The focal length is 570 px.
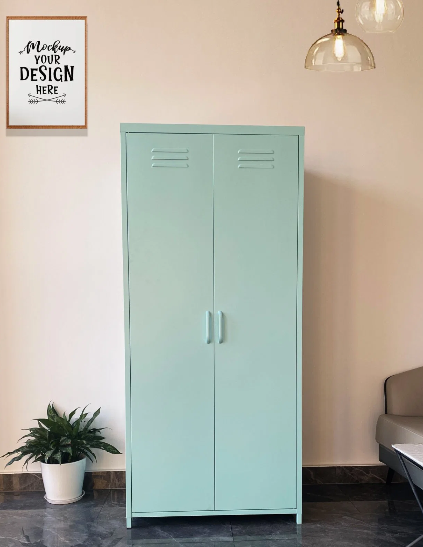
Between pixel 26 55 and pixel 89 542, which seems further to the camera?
pixel 26 55

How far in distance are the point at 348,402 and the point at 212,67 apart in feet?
7.87

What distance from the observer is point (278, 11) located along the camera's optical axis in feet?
12.1

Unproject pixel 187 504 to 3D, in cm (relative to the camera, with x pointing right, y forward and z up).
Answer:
(-14, 322, -129)

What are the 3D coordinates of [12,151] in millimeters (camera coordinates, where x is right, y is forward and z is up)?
(-1284, 3711, 788)

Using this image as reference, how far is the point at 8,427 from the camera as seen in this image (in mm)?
3777

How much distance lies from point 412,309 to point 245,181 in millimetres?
1562

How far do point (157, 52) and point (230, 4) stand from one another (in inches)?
22.6

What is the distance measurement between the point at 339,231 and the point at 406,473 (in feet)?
5.43

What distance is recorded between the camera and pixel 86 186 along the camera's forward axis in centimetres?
373

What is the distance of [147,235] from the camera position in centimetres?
316

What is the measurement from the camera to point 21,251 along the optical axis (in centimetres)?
374

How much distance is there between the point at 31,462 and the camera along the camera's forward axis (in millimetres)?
3797

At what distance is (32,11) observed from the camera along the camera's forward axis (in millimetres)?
3658

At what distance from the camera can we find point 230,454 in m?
3.22

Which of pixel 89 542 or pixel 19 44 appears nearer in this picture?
pixel 89 542

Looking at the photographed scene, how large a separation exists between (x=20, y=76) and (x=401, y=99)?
8.22 feet

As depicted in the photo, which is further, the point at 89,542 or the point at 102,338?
the point at 102,338

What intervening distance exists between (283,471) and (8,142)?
2.65 m

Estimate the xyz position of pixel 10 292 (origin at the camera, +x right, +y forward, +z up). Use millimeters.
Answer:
(-1307, 3753, -125)

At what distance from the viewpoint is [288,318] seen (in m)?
3.22
